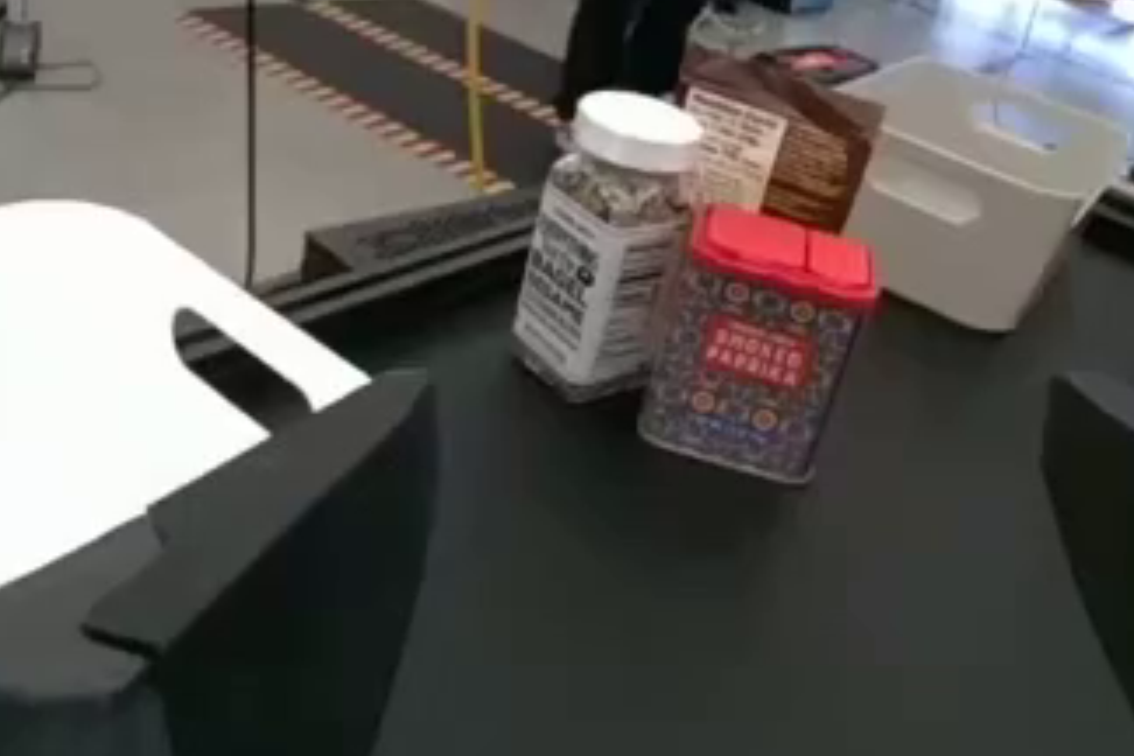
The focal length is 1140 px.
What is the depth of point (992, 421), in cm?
48.3
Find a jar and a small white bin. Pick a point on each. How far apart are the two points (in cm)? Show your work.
Jar: at (610, 211), depth ≈ 38.7 cm
Small white bin: at (967, 232), depth ≈ 54.4 cm
Gap in the image plane ≈ 16.8 cm
Depth gap = 54.4 − 38.7 = 15.7 cm
Distance = √(gap in the image plane² + depth gap²) = √(16.8² + 15.7²) = 23.0 cm
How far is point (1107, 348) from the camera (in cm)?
58.2
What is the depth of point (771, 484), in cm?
40.2
